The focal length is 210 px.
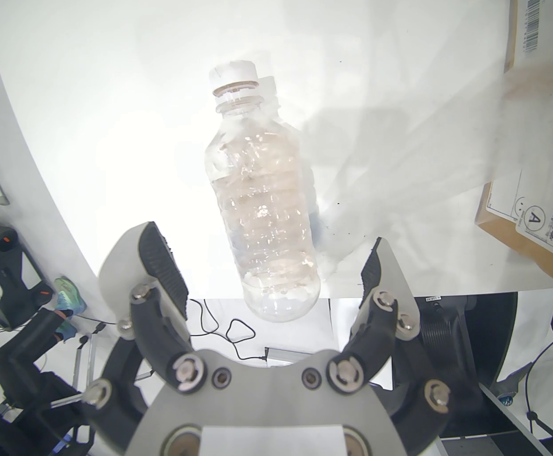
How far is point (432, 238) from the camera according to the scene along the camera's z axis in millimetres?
185

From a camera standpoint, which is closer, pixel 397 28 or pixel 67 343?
pixel 397 28

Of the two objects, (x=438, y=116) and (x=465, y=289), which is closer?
(x=438, y=116)

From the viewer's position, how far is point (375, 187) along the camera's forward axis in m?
0.175

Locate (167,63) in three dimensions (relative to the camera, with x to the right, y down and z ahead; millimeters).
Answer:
(-86, -131, 159)

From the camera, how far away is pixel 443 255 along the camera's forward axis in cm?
18.9

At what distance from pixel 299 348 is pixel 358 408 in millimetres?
1207

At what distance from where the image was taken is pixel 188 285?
0.252 meters

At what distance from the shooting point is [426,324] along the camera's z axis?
2.022ft

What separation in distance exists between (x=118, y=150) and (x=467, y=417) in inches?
39.01

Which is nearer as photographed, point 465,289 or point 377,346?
point 377,346

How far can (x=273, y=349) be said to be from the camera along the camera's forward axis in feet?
3.733

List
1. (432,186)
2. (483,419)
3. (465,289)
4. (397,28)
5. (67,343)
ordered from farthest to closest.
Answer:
(67,343) → (483,419) → (465,289) → (432,186) → (397,28)

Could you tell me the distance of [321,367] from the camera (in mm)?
64

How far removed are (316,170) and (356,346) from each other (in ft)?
0.451

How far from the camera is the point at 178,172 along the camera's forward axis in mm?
196

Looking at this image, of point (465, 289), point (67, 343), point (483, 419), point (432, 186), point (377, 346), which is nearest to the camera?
point (377, 346)

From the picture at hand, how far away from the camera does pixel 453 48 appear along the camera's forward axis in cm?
12.9

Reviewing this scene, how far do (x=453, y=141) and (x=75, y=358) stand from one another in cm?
239.7

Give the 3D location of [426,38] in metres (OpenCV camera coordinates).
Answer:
(0.098, -0.124, 0.130)

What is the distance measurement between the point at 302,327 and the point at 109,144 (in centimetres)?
108.8

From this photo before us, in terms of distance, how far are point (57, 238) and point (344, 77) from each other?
159.7cm

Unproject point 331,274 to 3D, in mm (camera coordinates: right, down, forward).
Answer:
(56, 47, 216)
